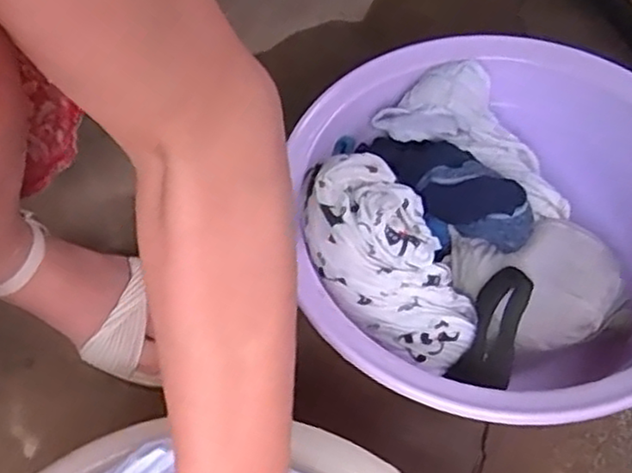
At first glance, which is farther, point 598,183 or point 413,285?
point 598,183

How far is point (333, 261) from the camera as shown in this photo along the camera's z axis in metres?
0.47

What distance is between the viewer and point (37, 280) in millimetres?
497

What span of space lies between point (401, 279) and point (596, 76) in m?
0.24

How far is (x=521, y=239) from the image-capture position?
1.697 feet

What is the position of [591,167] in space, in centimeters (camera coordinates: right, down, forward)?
(23.4, -5.9, 57.4)

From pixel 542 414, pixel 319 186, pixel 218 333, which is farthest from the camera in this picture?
pixel 319 186

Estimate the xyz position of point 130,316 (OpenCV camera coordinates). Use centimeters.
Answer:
(-14.2, 6.1, 51.9)

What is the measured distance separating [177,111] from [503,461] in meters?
0.39

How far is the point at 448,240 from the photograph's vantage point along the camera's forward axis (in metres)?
0.54

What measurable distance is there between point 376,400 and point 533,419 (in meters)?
0.15

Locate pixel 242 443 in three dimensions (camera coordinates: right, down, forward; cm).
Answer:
(-3.0, 8.5, 27.8)

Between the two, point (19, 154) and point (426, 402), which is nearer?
point (19, 154)

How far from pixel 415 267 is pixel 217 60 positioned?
0.27 m

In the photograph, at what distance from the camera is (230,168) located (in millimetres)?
252

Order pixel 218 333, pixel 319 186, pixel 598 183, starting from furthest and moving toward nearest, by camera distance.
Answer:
pixel 598 183 > pixel 319 186 > pixel 218 333

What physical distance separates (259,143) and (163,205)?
4.4 cm

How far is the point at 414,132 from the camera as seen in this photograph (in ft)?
1.83

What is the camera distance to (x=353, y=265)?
1.536ft

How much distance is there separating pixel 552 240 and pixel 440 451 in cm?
18.1

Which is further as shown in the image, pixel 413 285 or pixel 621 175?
pixel 621 175

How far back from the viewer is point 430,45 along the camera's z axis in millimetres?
577

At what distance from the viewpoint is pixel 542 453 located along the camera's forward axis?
49.7 centimetres
